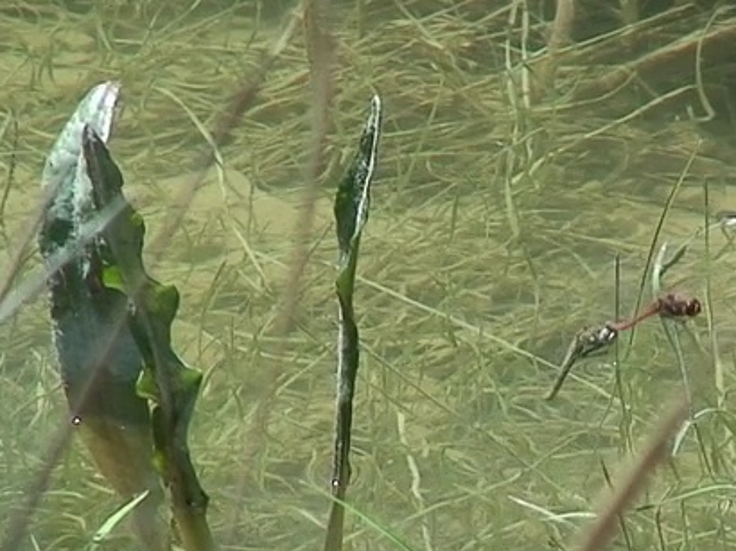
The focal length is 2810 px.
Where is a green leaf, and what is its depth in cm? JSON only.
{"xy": [148, 329], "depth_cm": 97.5}
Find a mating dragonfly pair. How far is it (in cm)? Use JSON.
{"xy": [613, 329], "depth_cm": 107.0}
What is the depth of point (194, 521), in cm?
99.7
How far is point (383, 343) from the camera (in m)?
1.350
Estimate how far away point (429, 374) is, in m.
1.319
